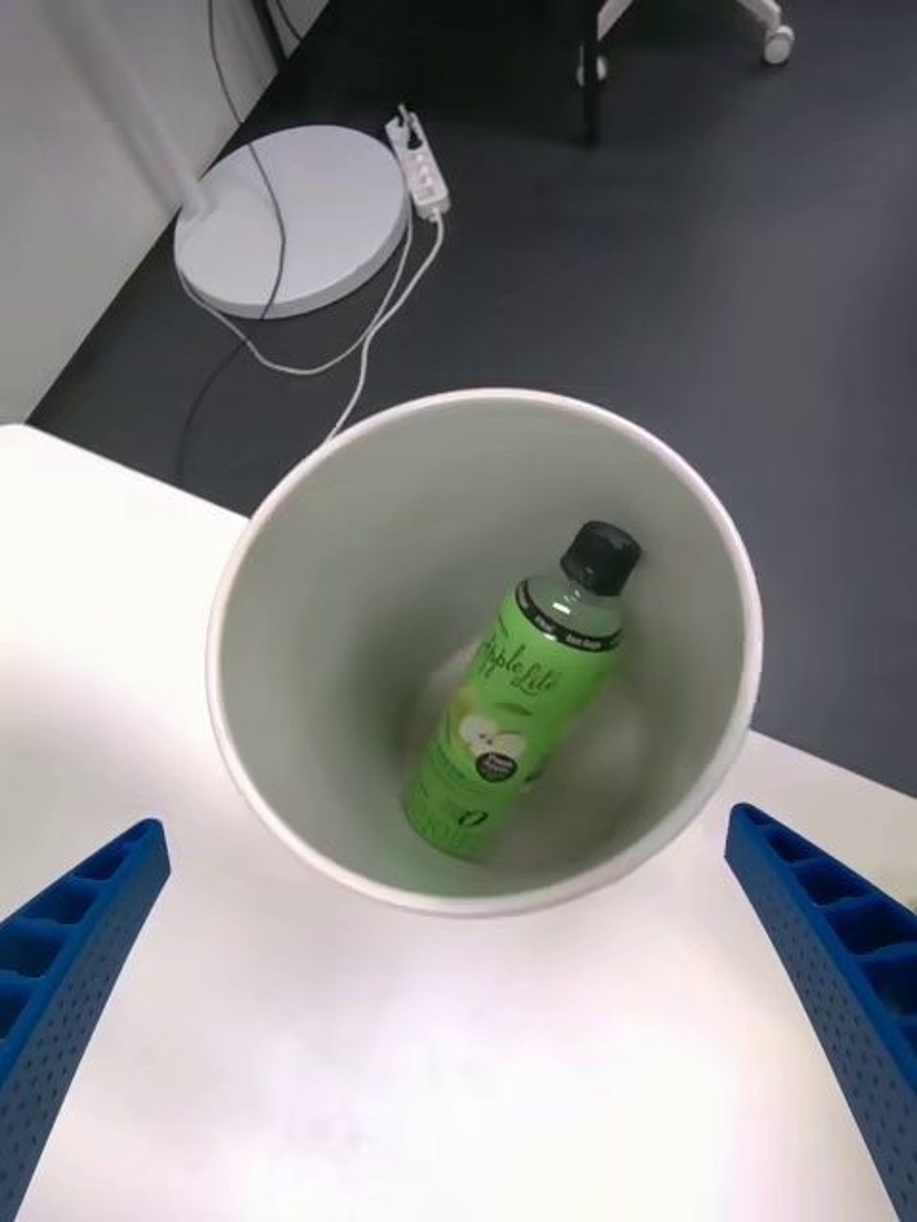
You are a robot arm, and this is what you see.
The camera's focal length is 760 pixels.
For my lab report, what is the width of the gray bin? (Unit: centimeters) Answer in JSON.
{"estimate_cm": 20.2}
What's the actual width across the bottle? (Unit: centimeters) Answer in JSON.
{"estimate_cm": 6.1}
How far does the bottle lie from the point of view of this shot? (Unit: centimeters) Answer in JSON.
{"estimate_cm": 36.2}
